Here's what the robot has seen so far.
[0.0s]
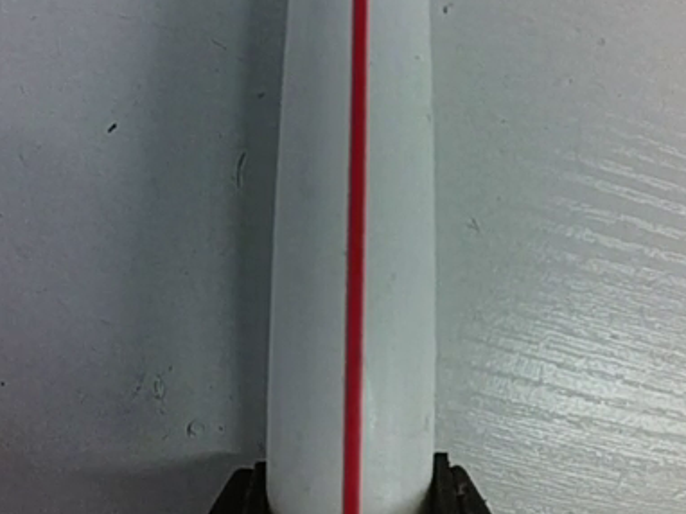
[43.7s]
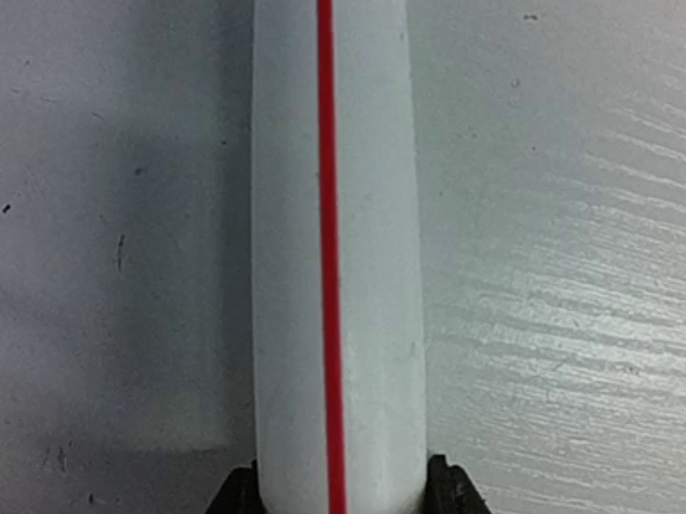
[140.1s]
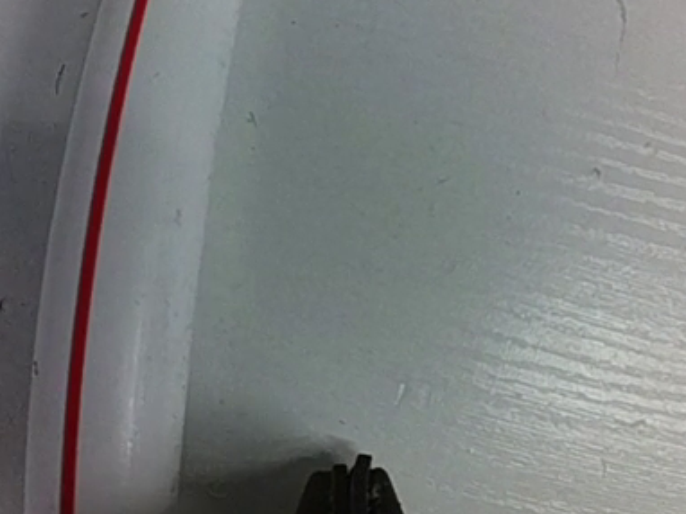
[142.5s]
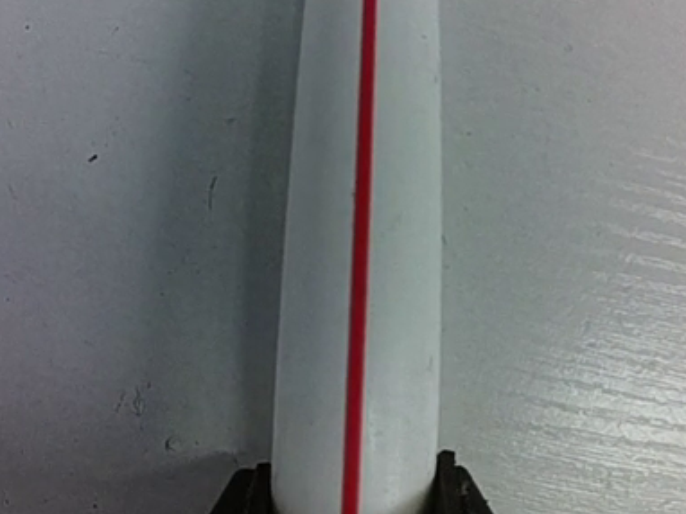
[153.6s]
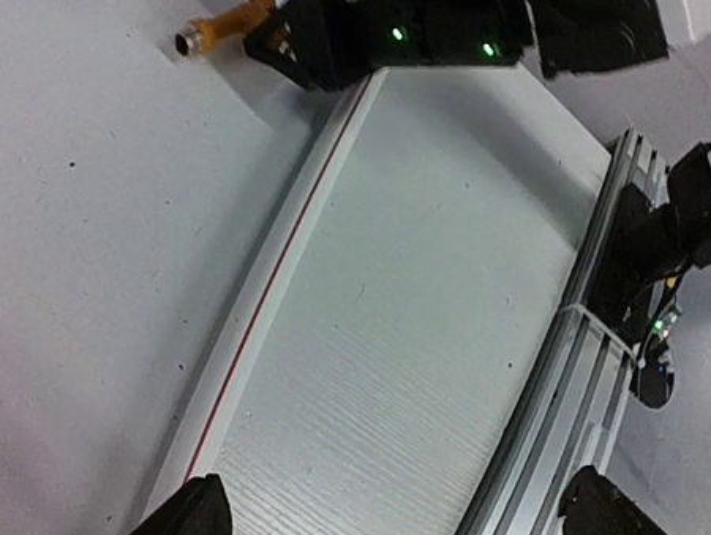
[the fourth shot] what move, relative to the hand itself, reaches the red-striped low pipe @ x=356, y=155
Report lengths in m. 0.000 meters left / 0.045 meters up / 0.036 meters forward
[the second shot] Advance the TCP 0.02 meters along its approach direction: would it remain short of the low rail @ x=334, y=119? yes
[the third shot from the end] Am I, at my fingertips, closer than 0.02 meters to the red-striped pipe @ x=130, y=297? no
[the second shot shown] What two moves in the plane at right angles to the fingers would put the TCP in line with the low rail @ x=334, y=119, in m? 0.004 meters left / 0.053 meters up
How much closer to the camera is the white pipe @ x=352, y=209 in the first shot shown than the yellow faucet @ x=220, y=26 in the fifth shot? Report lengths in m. 0.280 meters
